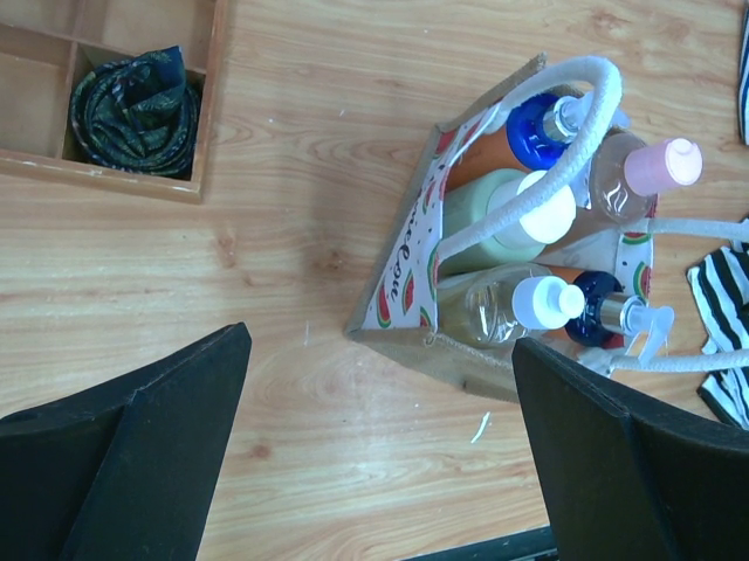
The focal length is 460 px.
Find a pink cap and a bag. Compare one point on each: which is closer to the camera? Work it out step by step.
Pink cap: at (664, 164), depth: about 26.6 cm
Bag: at (404, 263), depth: about 32.2 cm
Comparison: 26.6 < 32.2
Closer to the camera: pink cap
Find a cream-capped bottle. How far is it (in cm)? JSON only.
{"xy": [548, 215], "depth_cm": 29.1}
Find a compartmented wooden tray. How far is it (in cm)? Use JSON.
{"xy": [142, 188], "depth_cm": 32.9}
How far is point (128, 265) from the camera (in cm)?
35.1
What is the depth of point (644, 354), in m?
0.289
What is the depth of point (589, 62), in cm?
19.7
